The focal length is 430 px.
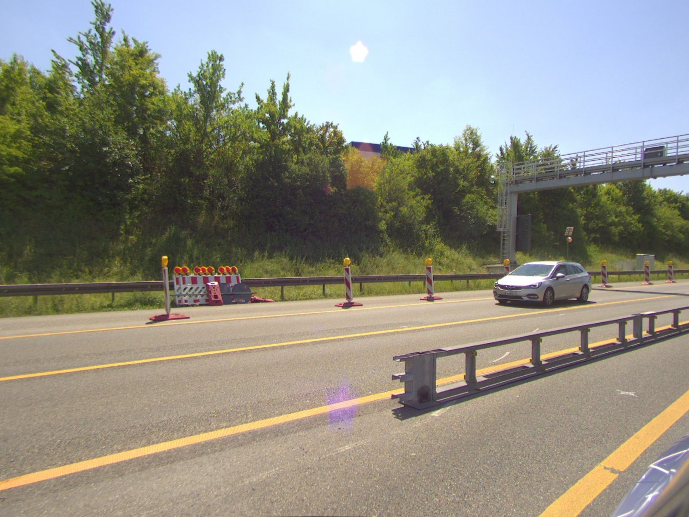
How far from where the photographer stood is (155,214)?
794 inches

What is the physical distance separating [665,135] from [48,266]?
2943 centimetres

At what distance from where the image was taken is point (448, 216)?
3357cm

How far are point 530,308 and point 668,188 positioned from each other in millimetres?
75119

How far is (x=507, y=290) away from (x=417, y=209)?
1510 cm

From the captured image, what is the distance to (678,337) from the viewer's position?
28.2 feet

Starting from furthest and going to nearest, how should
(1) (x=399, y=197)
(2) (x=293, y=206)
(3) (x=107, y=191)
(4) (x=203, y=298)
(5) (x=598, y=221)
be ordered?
(5) (x=598, y=221)
(1) (x=399, y=197)
(2) (x=293, y=206)
(3) (x=107, y=191)
(4) (x=203, y=298)

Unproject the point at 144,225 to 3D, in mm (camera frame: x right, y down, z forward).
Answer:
(-9265, -1451, 19246)

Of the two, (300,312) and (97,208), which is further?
(97,208)

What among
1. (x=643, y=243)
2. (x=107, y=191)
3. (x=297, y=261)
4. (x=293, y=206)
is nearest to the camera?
(x=107, y=191)

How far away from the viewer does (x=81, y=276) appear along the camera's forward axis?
14.9 meters

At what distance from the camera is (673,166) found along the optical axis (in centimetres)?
2316

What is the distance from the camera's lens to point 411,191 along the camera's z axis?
31073 mm

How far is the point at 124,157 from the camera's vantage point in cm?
1760

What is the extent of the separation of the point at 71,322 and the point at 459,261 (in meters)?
21.3

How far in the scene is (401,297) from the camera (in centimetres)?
1657

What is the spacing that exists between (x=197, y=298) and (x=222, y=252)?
239 inches

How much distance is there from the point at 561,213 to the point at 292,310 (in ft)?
123

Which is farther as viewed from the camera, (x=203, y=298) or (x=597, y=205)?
(x=597, y=205)

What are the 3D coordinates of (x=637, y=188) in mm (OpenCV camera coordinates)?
(36782, -8475, 55789)

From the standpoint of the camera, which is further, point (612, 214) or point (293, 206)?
point (612, 214)

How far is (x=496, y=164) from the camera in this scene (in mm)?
37498

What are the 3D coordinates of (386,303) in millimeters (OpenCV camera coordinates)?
(1391, 1445, 14358)
